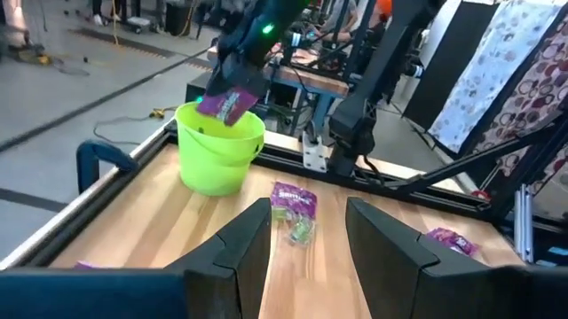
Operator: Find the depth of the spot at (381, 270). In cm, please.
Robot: 8 cm
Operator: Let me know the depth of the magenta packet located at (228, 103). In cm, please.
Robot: 44 cm
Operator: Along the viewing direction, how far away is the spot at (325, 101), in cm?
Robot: 166 cm
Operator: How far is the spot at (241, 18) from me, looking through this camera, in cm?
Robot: 35 cm
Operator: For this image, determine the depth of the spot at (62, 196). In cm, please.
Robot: 151 cm
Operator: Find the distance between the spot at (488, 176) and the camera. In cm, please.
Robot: 276 cm
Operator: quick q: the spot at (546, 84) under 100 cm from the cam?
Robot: No
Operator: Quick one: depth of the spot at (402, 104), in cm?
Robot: 476 cm
